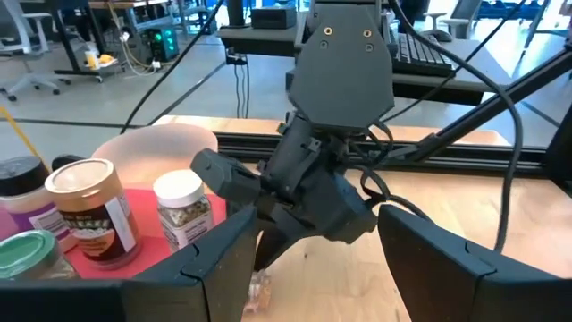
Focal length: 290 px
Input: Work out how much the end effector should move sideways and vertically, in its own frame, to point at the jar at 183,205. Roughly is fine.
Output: left 4 inches, then down 3 inches
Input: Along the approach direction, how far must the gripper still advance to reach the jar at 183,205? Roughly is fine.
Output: 5 inches
